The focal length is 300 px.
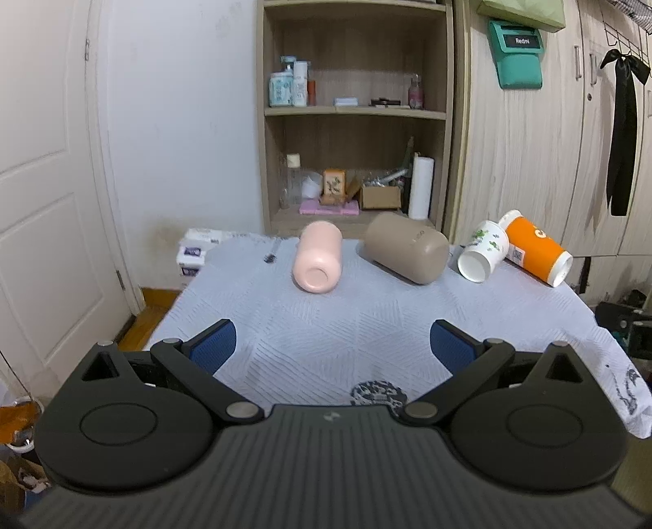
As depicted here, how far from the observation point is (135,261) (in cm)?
132.3

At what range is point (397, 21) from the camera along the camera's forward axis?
0.685m

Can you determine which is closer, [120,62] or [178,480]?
[178,480]

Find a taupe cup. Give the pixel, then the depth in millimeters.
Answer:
[408,248], 380 millimeters

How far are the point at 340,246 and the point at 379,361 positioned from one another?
18.0 cm

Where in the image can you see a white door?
(45,183)

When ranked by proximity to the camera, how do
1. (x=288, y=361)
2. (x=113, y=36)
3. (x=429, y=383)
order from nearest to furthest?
1. (x=429, y=383)
2. (x=288, y=361)
3. (x=113, y=36)

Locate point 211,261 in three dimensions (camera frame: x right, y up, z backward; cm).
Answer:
(-18.7, -1.4, -45.9)

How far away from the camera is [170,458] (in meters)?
0.041

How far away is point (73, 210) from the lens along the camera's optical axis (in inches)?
35.98

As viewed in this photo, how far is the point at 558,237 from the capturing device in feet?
2.384

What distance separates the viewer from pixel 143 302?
1438mm

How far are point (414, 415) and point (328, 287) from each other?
0.318 meters

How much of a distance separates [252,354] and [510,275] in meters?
0.397

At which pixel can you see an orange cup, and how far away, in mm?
[536, 252], 398 mm

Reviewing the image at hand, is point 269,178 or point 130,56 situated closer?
point 269,178

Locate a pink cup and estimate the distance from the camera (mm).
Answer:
[318, 257], 362 mm

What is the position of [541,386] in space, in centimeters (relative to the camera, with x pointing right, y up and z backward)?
(5.4, -3.4, -5.8)

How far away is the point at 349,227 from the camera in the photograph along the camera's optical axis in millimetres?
817

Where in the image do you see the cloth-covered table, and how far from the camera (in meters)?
(367, 326), 0.329 meters

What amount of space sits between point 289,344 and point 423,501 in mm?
278

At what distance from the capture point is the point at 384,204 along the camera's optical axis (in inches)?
35.30
